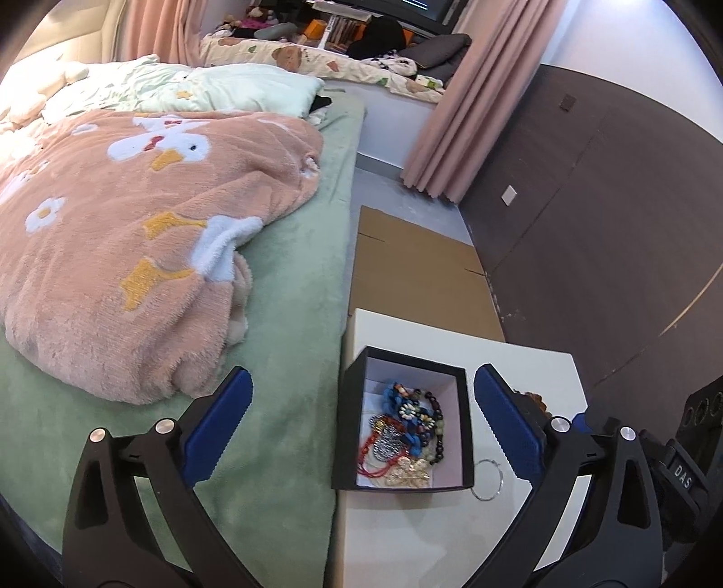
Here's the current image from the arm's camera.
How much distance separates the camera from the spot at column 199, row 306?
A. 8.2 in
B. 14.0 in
A. 8.2 in
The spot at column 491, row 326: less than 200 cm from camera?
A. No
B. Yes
B. Yes
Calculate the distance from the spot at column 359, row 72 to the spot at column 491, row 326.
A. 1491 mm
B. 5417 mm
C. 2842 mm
A. 1491 mm
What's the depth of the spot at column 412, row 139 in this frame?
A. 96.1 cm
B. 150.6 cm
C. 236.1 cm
B. 150.6 cm
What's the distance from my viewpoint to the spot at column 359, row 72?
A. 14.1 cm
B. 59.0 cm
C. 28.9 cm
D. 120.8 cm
D. 120.8 cm
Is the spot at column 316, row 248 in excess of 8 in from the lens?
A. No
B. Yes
B. Yes
